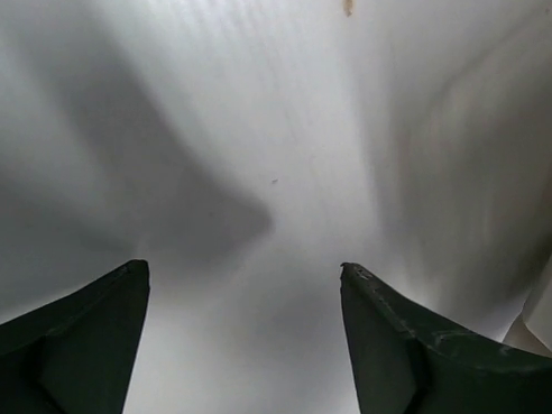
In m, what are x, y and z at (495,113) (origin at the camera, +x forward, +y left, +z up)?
(0.208, -0.102, 0.043)

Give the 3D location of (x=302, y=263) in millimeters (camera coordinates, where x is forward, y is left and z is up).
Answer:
(204, -12, -26)

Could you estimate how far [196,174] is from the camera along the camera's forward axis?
0.468 ft

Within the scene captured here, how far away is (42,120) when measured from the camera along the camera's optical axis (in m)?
0.108

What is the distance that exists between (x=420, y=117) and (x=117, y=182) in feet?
0.399

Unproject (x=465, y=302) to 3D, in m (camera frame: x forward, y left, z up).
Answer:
(0.357, -0.152, -0.077)

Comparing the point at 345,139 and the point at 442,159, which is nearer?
the point at 345,139

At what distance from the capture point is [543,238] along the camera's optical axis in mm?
353

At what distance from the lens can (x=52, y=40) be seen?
9.9cm

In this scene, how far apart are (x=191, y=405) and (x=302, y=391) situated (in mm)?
95

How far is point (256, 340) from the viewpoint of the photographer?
0.749ft

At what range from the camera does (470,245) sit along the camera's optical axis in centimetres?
28.9

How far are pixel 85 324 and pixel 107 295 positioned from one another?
0.014 m

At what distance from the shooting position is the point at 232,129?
0.456ft

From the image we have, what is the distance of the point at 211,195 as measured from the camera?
15.1 centimetres

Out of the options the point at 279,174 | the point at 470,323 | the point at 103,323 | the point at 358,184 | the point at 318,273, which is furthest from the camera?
the point at 470,323

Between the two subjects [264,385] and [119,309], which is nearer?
[119,309]

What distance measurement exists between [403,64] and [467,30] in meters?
0.029

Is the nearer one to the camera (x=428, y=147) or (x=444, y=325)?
(x=444, y=325)

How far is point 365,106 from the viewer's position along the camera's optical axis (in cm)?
16.2

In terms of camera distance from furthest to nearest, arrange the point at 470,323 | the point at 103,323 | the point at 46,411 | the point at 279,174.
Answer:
the point at 470,323, the point at 279,174, the point at 103,323, the point at 46,411

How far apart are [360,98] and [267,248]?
70mm

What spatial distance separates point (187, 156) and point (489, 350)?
97 millimetres
